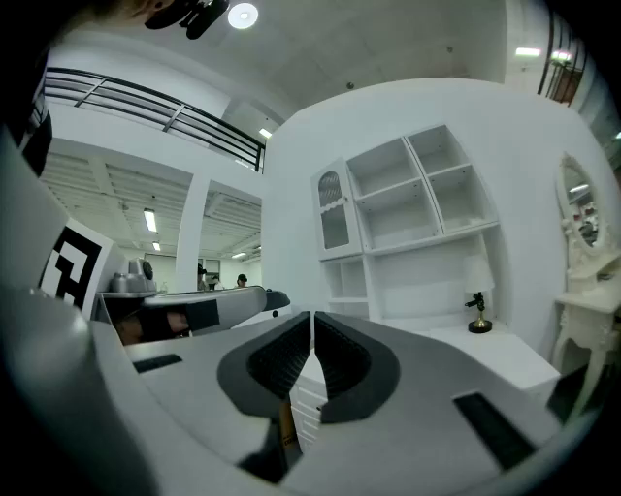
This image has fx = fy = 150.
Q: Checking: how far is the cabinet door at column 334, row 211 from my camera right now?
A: 0.89 m
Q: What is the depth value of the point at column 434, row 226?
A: 0.62 m
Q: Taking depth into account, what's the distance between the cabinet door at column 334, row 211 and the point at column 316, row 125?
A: 1.46 m
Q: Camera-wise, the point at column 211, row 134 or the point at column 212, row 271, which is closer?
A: the point at column 211, row 134
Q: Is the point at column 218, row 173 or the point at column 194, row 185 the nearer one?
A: the point at column 194, row 185
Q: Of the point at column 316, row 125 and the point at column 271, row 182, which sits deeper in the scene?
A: the point at column 271, row 182
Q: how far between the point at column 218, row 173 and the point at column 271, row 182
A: 0.72 m
